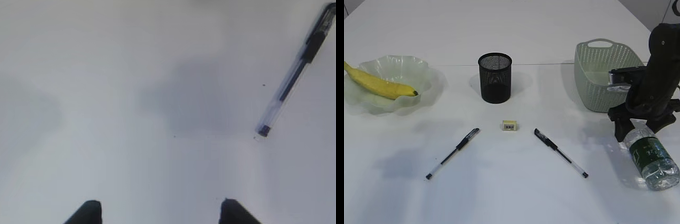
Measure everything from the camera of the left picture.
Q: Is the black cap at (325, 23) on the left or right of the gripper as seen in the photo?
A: right
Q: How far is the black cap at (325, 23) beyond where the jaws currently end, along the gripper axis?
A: 22.6 centimetres
